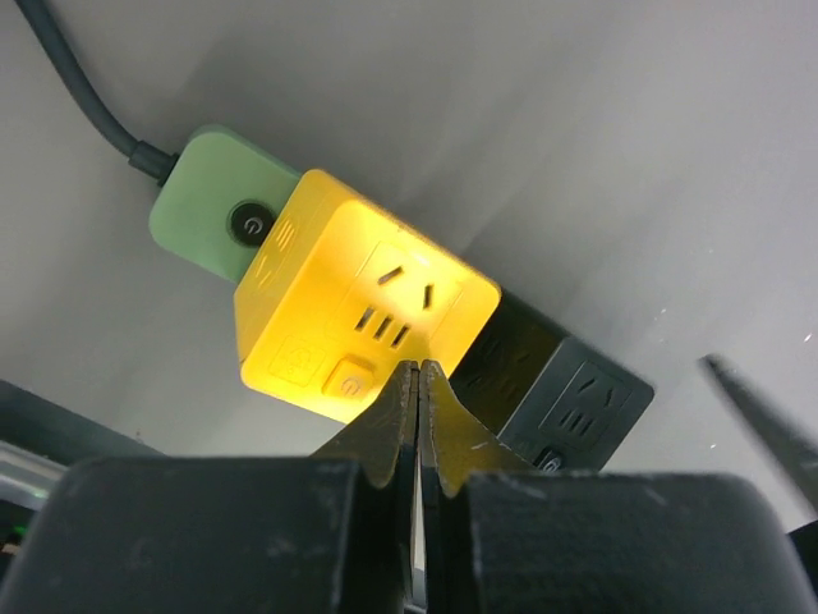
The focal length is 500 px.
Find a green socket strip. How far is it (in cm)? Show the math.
Position in the image: (223, 197)
Opposite edges: (185, 259), (253, 144)
Size in the image = sqrt((253 - 185)^2 + (259 - 144)^2) = 134 px
Actual size: about 4.9 cm
Depth = focal length * actual size / size in the image = 500 * 4.9 / 134 = 18.3 cm
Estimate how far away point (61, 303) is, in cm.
19.2
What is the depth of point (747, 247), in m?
0.315
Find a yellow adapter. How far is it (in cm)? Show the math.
Position in the image: (345, 294)
Opposite edges: (293, 403), (408, 228)
Size in the image = sqrt((408 - 293)^2 + (403 - 228)^2) = 209 px
Actual size: about 5.9 cm
Depth = focal length * actual size / size in the image = 500 * 5.9 / 209 = 14.1 cm
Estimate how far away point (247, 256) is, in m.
0.189
